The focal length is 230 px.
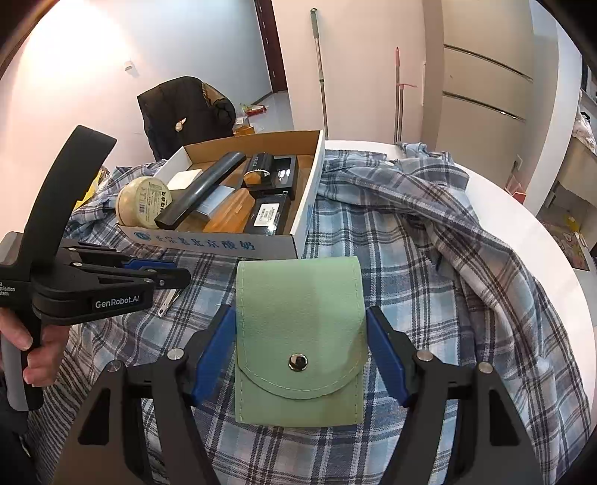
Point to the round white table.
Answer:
(522, 224)

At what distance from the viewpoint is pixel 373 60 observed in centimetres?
100.9

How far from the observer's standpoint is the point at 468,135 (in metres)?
0.809

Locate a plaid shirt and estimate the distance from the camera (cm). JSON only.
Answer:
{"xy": [429, 231], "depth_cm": 19.1}

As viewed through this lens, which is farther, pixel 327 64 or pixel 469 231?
pixel 327 64

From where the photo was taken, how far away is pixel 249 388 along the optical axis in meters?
0.103

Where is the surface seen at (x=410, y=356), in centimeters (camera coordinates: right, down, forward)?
(4.3, 4.1, 7.3)

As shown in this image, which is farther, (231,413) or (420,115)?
(420,115)

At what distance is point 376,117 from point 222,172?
1.479 m

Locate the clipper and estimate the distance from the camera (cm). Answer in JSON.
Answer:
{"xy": [168, 302], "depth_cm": 19.2}

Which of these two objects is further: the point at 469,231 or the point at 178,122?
the point at 178,122

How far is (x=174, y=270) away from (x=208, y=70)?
9.879ft

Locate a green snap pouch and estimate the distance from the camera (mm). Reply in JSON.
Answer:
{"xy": [299, 328], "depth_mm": 114}

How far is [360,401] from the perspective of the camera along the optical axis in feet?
0.318

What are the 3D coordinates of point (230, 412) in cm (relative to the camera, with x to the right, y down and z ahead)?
(-4.8, 11.6, 12.8)

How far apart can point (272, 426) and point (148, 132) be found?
5.570 ft

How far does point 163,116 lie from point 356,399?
5.430 ft

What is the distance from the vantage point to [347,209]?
0.238 m

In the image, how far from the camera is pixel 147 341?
0.550 feet

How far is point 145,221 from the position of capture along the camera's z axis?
0.744 feet

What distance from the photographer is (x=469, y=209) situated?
17.1 cm
